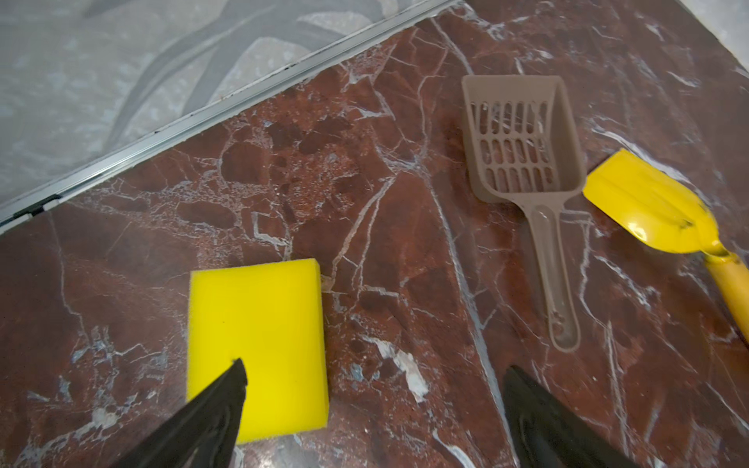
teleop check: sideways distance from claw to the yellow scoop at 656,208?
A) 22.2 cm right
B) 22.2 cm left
A
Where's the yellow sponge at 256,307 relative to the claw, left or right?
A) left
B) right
A
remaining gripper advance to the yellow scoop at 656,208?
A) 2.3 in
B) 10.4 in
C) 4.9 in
C
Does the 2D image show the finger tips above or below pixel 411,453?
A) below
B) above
B
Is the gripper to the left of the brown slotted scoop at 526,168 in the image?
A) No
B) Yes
B
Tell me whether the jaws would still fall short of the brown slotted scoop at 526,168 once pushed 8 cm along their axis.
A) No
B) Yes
B
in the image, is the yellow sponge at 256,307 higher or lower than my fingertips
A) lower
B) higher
B
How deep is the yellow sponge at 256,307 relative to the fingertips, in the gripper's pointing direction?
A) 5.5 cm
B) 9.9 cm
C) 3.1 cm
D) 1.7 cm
A
